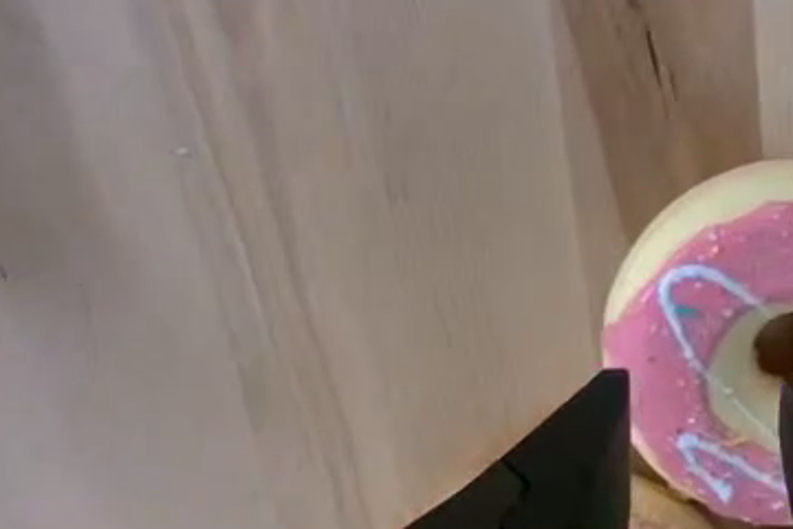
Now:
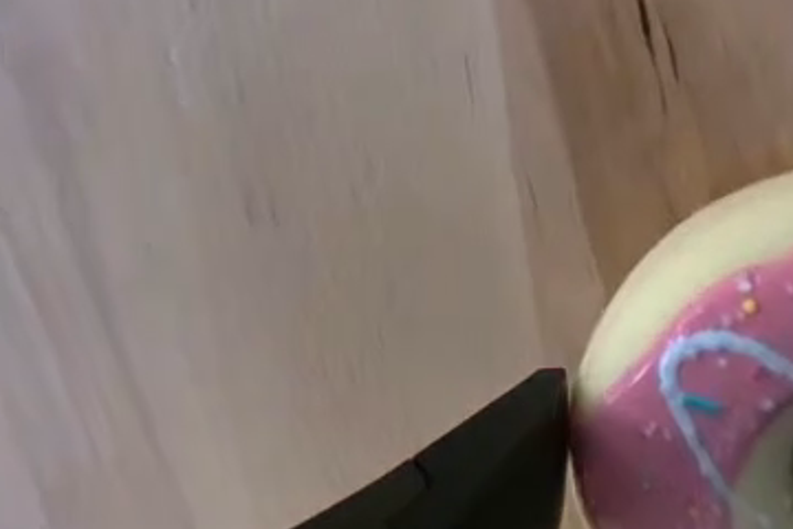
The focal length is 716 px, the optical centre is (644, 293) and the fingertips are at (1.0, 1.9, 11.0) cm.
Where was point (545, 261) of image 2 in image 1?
[586, 219]
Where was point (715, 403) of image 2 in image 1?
[694, 311]
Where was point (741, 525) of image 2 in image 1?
[713, 392]
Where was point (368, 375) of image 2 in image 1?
[466, 303]
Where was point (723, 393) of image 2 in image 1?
[699, 305]
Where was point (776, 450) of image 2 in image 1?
[736, 344]
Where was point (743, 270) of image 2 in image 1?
[712, 227]
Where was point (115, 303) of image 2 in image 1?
[299, 259]
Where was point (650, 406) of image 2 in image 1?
[653, 313]
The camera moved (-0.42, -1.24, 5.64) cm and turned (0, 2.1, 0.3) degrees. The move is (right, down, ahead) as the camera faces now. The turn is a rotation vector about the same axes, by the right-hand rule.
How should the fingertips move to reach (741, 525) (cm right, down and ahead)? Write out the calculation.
Same point in image 1: (713, 392)
Lens distortion: small
Corrected for the turn = (713, 392) rotated by (0, -2.1, -0.3) degrees = (687, 391)
Parallax in y = 391 - 525 = -134 px
Pixels from centre = 391 - 293 = 98 px
Depth = (focal length * move down - pixels from centre * move ahead) / parallax = (716 * (-1.24) - 98 * 5.64) / (-134) = (-887.84 - 552.72) / (-134) = -1440.56 / (-134) = 10.8 cm
Right of the camera = (x - centre x) * depth / focal length = (741 - 644) * 10.8 / 716 = 1.5 cm
Down from the camera = (y - centre y) * depth / focal length = (525 - 293) * 10.8 / 716 = 3.5 cm
From the fingertips = (right, down, depth) - fingertips = (1.5, 3.5, 10.8) - (1.0, 1.9, 11.0) = (0.5, 1.6, -0.2) cm
Would the fingertips close on that exact spot? maybe
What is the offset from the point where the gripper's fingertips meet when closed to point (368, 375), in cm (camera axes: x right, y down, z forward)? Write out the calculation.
Same point in image 1: (466, 303)
Lens distortion: small
Corrected for the turn = (466, 303) rotated by (0, -2.1, -0.3) degrees = (438, 304)
Parallax in y = 304 - 375 = -71 px
Pixels from centre = 304 - 293 = 11 px
Depth = (focal length * move down - pixels from centre * move ahead) / parallax = (716 * (-1.24) - 11 * 5.64) / (-71) = (-887.84 - 62.04) / (-71) = -949.88 / (-71) = 13.4 cm
Right of the camera = (x - centre x) * depth / focal length = (368 - 644) * 13.4 / 716 = -5.2 cm
Down from the camera = (y - centre y) * depth / focal length = (375 - 293) * 13.4 / 716 = 1.5 cm
From the fingertips = (right, down, depth) - fingertips = (-5.2, 1.5, 13.4) - (1.0, 1.9, 11.0) = (-6.2, -0.4, 2.4) cm
Would the fingertips close on that exact spot? no
